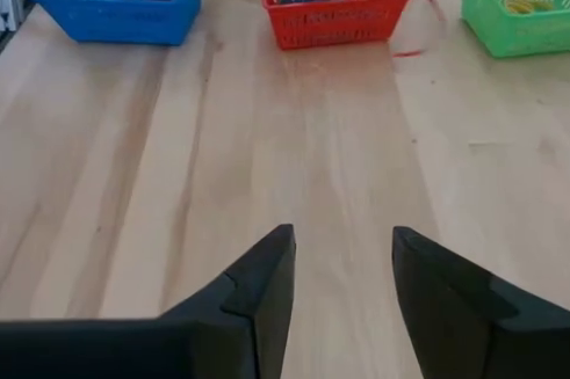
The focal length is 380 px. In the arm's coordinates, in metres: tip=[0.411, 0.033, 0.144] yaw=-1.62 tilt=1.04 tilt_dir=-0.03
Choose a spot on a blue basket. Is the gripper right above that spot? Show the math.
Blue basket: at (74, 7)
Going straight down, the gripper lands at: (336, 362)
Gap right in the image ≈ -0.250 m
Gap up in the image ≈ 0.310 m
Image right, in the arm's axes = (cos(yaw), sin(yaw)) = (cos(-1.62), sin(-1.62)) = (-0.049, -0.999)
Image up, in the arm's axes = (-sin(yaw), cos(yaw)) = (0.999, -0.049)
Move = gap right × image right + gap up × image up = -0.250 × (-0.049, -0.999) + 0.310 × (0.999, -0.049) = (0.322, 0.235) m
New position = tip + move = (0.411, 0.033) + (0.322, 0.235) = (0.733, 0.268) m
Distance to move = √(0.322² + 0.235²) = 0.399 m
Lined up (within 0.02 m)? 0.399 ≥ 0.02, so no
